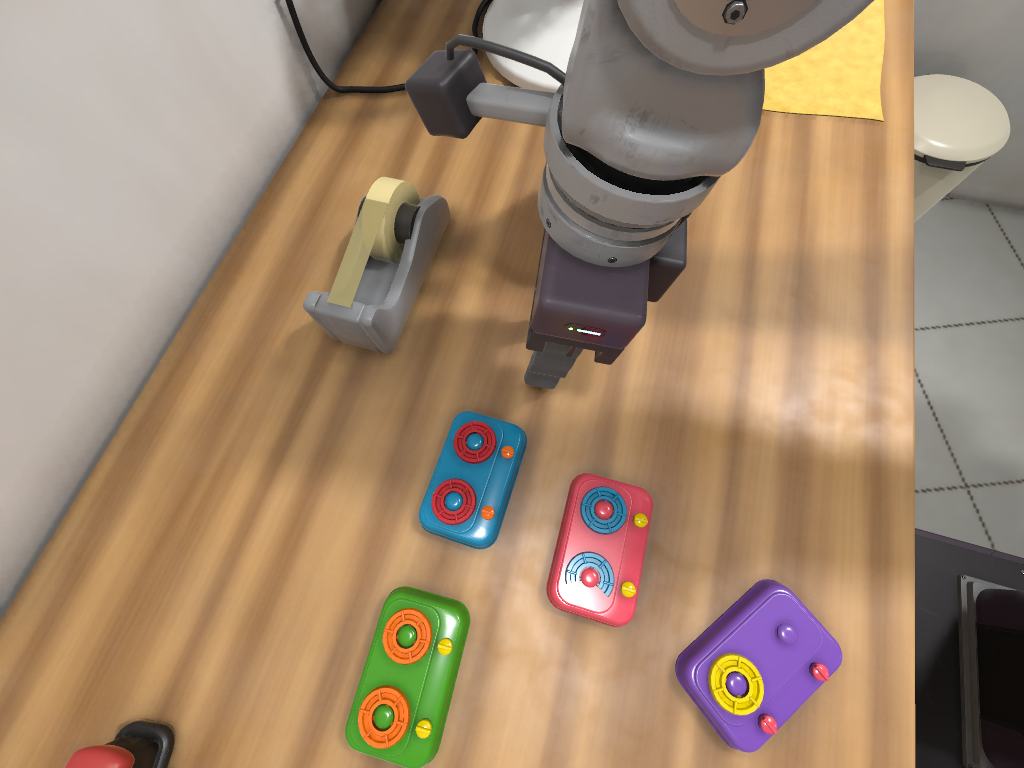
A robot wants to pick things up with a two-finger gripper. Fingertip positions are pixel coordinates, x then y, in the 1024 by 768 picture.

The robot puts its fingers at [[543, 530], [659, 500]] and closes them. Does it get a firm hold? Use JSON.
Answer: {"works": true}

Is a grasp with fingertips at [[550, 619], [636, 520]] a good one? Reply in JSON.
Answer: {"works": false, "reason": "finger_hits_object"}

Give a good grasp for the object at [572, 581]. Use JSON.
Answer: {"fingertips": [[544, 529], [656, 562]]}

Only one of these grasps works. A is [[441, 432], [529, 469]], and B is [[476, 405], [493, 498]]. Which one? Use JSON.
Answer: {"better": "A", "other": "finger_hits_object"}

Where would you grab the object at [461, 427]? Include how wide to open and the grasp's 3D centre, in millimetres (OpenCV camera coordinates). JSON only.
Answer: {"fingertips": [[425, 461], [526, 494]], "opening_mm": 79, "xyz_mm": [-27, 69, 331]}

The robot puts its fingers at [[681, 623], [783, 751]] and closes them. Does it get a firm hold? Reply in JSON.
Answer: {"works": true}

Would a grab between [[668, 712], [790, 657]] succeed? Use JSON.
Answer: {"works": false, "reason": "finger_hits_object"}

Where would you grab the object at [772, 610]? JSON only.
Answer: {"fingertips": [[709, 604], [805, 721]]}

